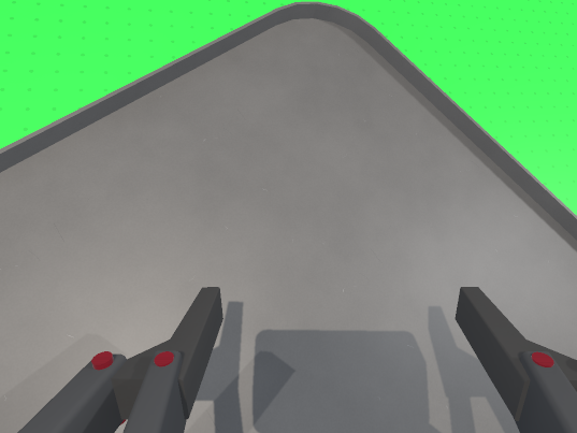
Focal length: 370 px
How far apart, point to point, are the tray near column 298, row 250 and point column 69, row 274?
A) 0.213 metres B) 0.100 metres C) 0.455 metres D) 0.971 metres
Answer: B
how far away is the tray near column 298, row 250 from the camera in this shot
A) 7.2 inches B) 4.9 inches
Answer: A
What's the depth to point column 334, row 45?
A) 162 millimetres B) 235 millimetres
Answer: B
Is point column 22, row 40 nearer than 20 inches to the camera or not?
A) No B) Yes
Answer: B
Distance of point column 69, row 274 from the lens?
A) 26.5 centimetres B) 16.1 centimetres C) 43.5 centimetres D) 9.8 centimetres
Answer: B
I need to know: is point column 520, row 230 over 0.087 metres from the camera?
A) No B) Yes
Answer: B
